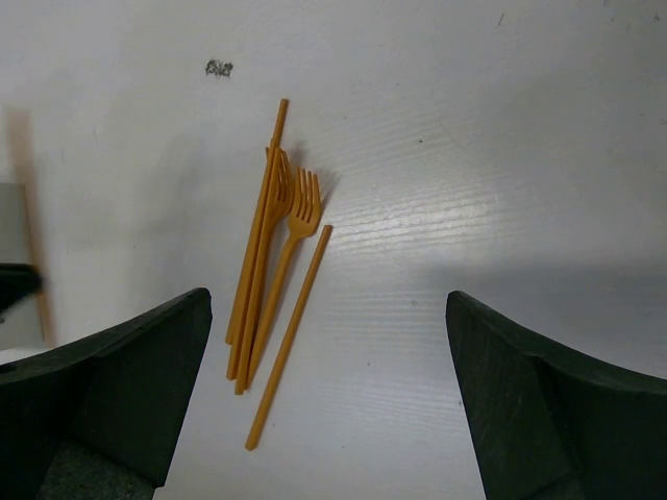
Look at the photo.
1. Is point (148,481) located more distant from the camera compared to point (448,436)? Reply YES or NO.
NO
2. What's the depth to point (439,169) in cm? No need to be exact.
The camera is separated from point (439,169) by 23 cm.
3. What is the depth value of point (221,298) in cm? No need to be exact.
By my estimate, point (221,298) is 32 cm from the camera.
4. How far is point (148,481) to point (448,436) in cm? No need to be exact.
distance from point (148,481) to point (448,436) is roughly 18 cm
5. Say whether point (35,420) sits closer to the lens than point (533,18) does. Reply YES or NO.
YES
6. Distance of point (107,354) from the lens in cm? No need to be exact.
Point (107,354) has a depth from the camera of 9 cm.
